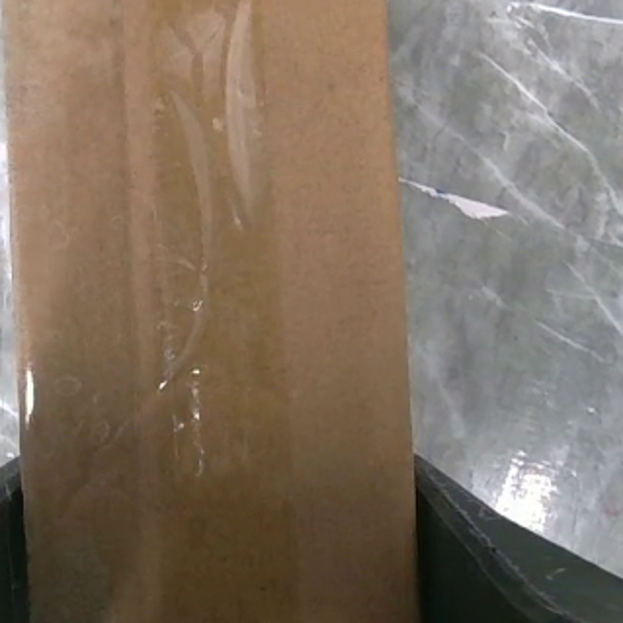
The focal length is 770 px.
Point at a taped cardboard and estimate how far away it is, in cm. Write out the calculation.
Location: (211, 272)
Edge pixels: (20, 369), (404, 350)
Span in the image = sqrt((404 - 20)^2 + (369 - 350)^2) = 384 px
Physical span ≈ 5.8 cm
Distance = focal length * physical span / span in the image = 770 * 5.8 / 384 = 11.6 cm
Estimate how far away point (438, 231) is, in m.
0.298
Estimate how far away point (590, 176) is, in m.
0.290
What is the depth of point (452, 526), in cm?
10.7
